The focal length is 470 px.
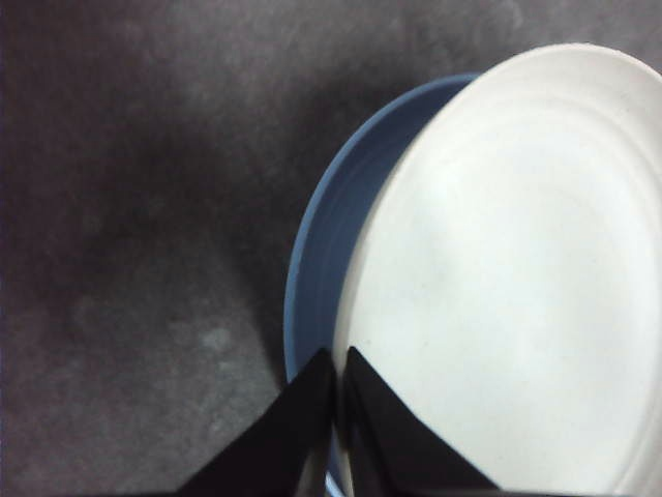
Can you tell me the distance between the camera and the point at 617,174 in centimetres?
19.2

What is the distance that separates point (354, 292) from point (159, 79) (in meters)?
0.108

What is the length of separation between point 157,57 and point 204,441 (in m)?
0.137

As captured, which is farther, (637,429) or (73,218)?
(637,429)

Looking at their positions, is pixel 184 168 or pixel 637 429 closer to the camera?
pixel 184 168

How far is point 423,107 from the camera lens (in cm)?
18.4

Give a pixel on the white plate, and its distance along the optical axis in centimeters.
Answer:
(518, 290), 17.0 centimeters

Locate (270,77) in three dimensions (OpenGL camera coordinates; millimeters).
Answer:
(-27, 67, -184)

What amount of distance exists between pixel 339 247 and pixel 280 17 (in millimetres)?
95

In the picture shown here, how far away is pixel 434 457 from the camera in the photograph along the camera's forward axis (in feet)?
0.243

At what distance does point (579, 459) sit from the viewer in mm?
182

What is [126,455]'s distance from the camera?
156 mm

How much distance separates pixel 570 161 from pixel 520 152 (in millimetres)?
27

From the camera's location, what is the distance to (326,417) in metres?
0.101

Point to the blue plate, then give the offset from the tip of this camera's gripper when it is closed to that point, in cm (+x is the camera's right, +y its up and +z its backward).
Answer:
(332, 237), offset (-0.3, 3.4, -5.0)

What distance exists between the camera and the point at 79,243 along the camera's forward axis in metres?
0.154

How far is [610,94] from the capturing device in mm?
174

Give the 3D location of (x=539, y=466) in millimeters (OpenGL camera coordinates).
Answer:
(73, -79, -172)

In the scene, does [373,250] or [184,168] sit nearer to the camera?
[373,250]
